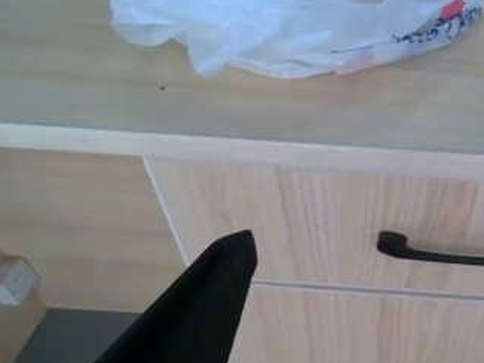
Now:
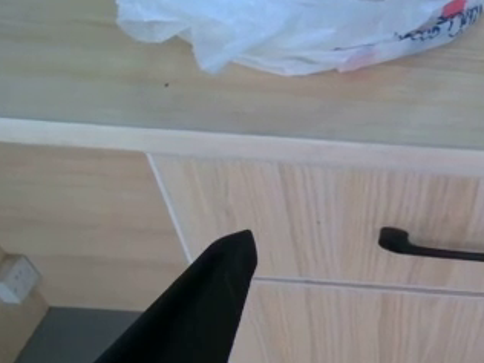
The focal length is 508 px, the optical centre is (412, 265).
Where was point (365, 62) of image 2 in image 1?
[363, 64]
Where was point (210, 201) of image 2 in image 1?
[207, 205]
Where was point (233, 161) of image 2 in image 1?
[230, 165]
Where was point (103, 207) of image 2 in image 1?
[101, 209]
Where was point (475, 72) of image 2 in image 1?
[474, 75]
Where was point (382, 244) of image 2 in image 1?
[380, 248]
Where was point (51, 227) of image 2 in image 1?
[49, 229]
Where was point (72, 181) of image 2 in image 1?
[70, 183]
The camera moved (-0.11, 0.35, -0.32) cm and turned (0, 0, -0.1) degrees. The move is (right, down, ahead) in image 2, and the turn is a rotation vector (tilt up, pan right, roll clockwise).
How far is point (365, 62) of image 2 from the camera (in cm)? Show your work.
In image 1: (363, 64)
Lens distortion: small
With the camera's turn undone = (363, 64) rotated by (0, 0, 0.1) degrees = (363, 64)
Parallax in x = 363 − 365 = -2 px, too small to triangulate
Depth ≈ 38.1 cm
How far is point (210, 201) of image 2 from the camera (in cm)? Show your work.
In image 1: (207, 205)
Lens distortion: small
With the camera's turn undone = (207, 205) rotated by (0, 0, 0.1) degrees = (207, 205)
Parallax in y = 205 − 201 = 4 px, too small to triangulate
Depth ≈ 38.3 cm
